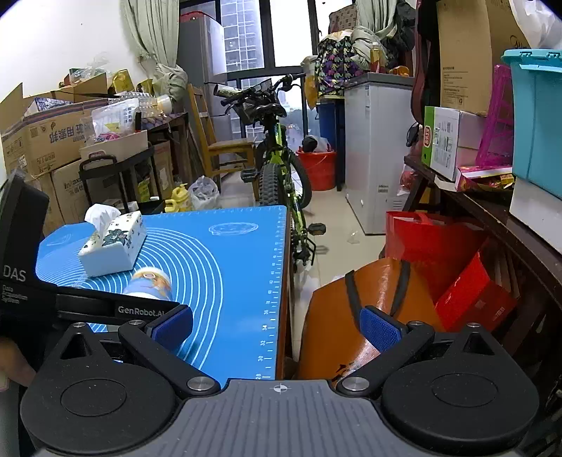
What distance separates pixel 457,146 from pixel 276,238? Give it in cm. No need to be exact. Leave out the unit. 57
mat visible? Yes
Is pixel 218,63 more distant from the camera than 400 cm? No
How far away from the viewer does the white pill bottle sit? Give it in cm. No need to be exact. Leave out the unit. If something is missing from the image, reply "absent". absent
